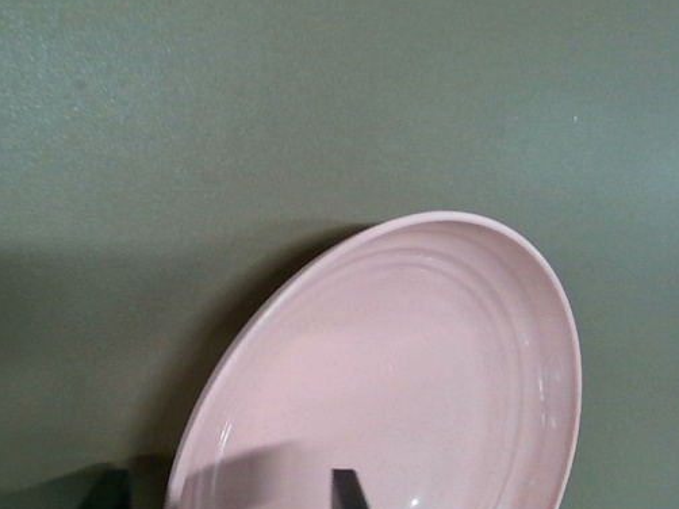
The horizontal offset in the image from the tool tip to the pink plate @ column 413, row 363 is 0.07 metres right.
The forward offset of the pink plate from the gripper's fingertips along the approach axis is 0.05 metres.
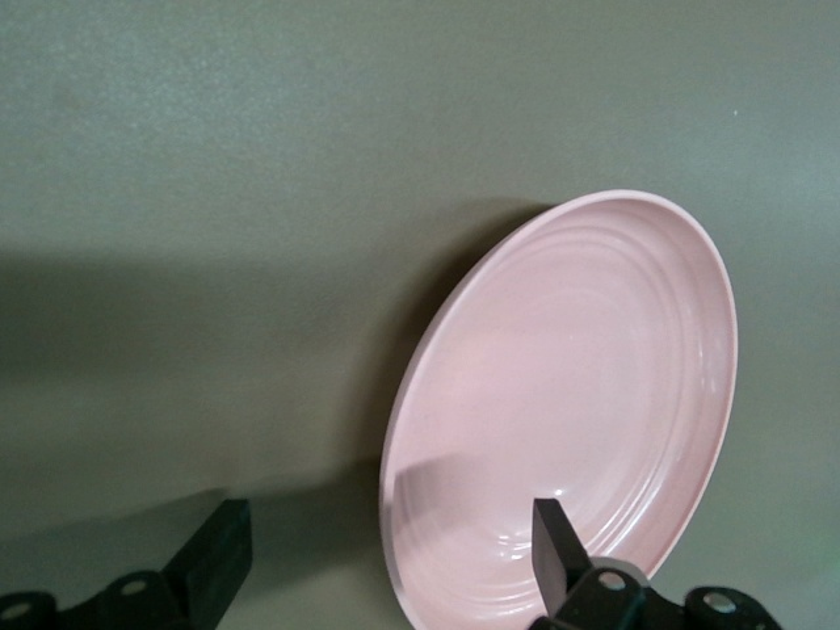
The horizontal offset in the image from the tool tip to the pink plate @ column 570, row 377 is 0.07 metres right.
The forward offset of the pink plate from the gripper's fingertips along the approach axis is 0.06 metres.
